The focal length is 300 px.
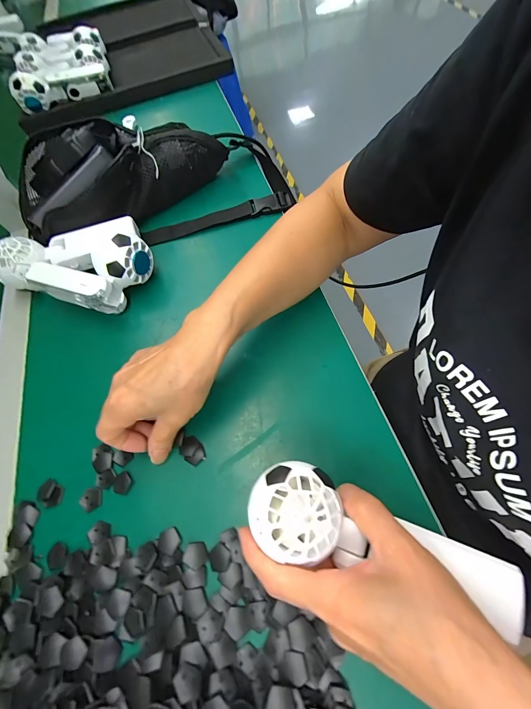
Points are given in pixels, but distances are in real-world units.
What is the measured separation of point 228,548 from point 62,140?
48.4 cm

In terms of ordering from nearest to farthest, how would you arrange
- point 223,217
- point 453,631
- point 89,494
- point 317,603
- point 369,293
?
point 453,631 → point 317,603 → point 89,494 → point 223,217 → point 369,293

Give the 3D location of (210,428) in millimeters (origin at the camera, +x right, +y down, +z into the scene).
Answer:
(-53, 71, 287)

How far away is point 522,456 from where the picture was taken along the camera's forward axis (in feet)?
0.51

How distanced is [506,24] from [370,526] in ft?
0.89

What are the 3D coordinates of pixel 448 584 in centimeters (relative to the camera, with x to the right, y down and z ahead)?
(9.4, 11.8, 15.4)

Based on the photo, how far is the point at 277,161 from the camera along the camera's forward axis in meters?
1.65

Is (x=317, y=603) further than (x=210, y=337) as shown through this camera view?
No

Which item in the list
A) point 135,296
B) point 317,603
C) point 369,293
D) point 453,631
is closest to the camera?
point 453,631

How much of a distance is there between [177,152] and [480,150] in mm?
352

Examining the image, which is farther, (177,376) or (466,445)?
(177,376)

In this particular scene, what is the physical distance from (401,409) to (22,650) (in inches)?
14.75

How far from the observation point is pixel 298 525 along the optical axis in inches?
7.07

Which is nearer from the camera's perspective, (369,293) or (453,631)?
(453,631)

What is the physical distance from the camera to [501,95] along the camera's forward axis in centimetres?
15.3

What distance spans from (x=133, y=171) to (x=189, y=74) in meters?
0.37

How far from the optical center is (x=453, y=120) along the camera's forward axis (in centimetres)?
17.4

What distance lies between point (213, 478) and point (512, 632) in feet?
0.71

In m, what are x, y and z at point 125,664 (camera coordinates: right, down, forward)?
(-0.100, 0.221, 0.214)

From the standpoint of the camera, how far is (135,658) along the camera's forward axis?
0.21m

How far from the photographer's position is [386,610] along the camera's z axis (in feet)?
0.50

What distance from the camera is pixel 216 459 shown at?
0.894 ft

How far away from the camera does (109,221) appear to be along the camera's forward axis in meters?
0.38
